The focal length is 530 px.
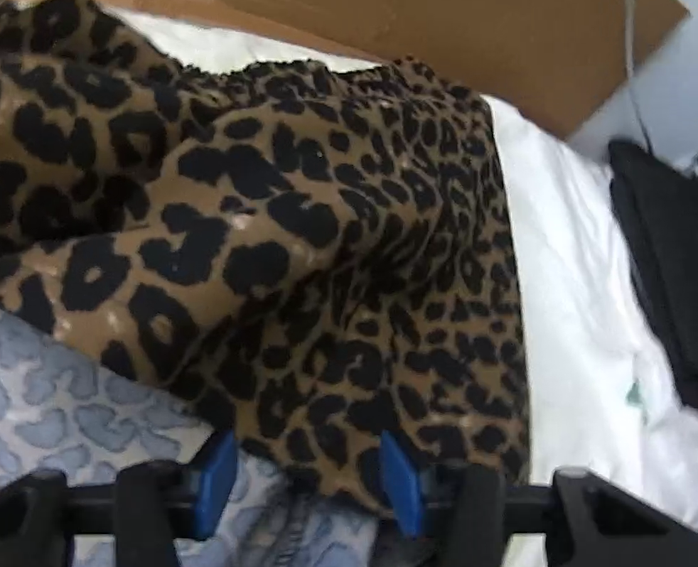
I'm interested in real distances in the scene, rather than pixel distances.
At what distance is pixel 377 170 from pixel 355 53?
0.820 ft

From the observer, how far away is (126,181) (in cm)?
16.5

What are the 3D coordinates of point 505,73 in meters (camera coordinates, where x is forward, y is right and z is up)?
(0.418, 0.138, 0.184)

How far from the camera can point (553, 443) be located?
281 millimetres

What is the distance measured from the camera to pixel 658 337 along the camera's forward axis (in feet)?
1.263

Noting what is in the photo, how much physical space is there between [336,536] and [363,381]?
0.068 metres

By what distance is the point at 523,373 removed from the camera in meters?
0.283

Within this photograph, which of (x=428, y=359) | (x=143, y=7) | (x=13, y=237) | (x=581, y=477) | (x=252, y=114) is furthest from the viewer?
(x=143, y=7)

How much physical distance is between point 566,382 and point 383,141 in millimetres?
193

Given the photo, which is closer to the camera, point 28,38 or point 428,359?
point 28,38

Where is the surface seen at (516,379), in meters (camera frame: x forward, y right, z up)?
(0.278, 0.094, -0.053)

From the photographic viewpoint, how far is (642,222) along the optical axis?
1.448 ft

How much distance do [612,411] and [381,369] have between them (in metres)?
0.193

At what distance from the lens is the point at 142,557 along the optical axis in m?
0.062

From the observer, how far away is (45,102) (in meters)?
0.139

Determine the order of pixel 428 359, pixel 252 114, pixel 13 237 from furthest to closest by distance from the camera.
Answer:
pixel 428 359 → pixel 252 114 → pixel 13 237

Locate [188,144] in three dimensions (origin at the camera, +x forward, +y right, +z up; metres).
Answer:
(0.178, -0.058, 0.051)

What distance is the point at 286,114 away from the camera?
203 mm

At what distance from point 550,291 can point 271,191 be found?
0.239 meters

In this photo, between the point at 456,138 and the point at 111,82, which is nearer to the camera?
the point at 111,82

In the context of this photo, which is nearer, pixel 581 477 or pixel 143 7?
pixel 581 477

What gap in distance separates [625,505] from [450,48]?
41.2cm

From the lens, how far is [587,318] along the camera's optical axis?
1.152 feet
